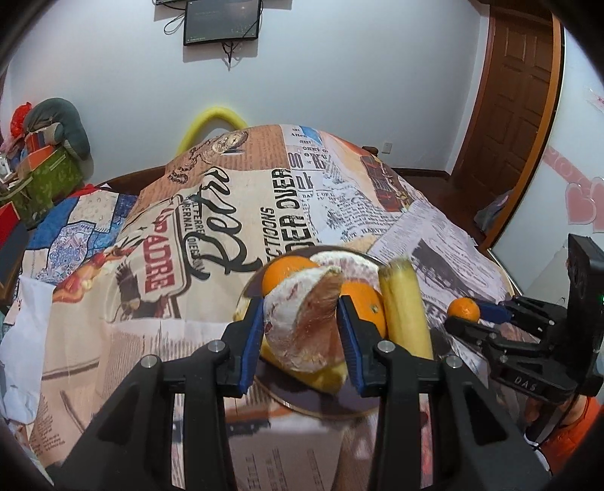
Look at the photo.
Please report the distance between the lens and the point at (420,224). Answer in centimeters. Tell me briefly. 37.1 cm from the camera.
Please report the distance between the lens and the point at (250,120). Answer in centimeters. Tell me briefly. 123.2 cm from the camera.
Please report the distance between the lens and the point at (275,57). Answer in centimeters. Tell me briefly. 99.1 cm from the camera.
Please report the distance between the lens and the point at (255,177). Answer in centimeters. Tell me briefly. 44.0 cm from the camera.
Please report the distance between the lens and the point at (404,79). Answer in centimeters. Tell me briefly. 124.4 cm from the camera.
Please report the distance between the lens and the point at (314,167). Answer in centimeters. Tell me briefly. 49.8 cm from the camera.
